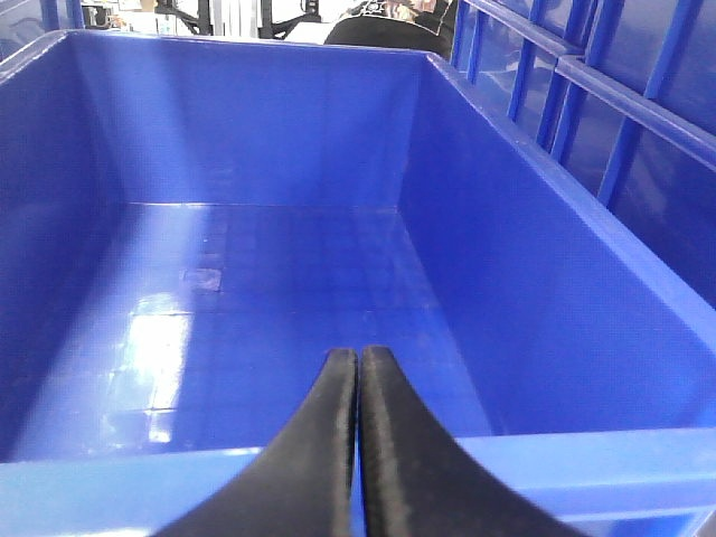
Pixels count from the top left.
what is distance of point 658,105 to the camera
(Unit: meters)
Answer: Seen from the camera, point 658,105 lies at a depth of 0.450 meters.
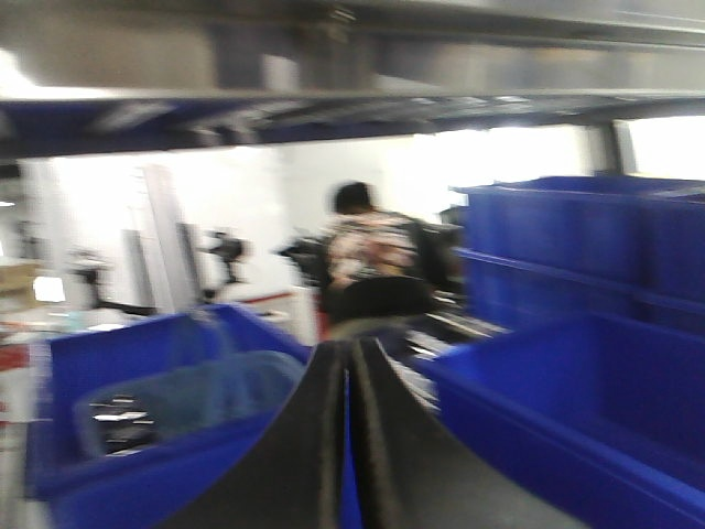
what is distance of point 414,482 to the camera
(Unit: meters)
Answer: Seen from the camera, point 414,482 lies at a depth of 0.068 meters.
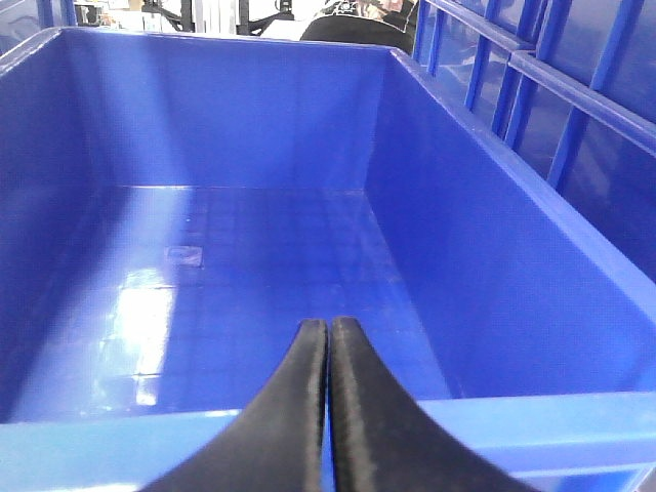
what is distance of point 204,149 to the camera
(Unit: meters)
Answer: Seen from the camera, point 204,149 lies at a depth of 0.563 meters.
